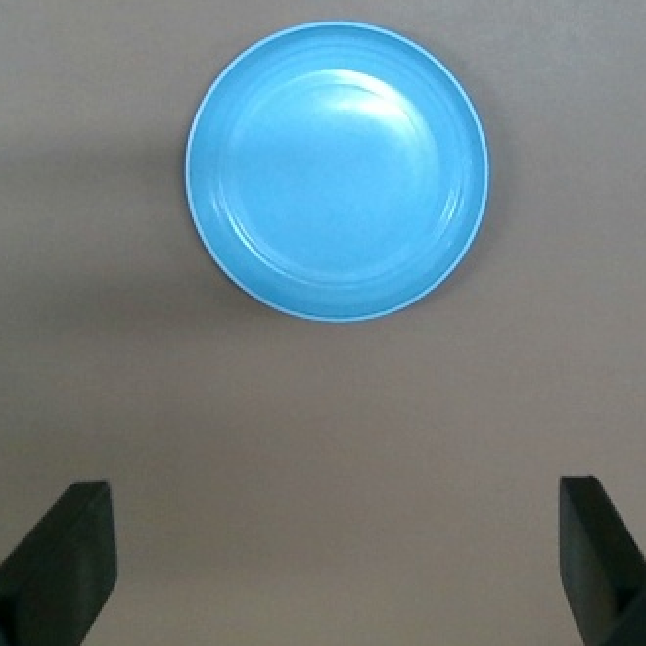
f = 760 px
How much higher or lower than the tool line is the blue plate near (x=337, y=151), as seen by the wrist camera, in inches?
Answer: 2.4 inches up
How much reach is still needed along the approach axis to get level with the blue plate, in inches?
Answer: 14.0 inches
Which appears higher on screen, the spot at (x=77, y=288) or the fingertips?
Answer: the spot at (x=77, y=288)
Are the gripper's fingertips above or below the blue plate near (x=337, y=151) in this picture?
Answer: below
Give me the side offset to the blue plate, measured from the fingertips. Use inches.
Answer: 0.8 inches to the left
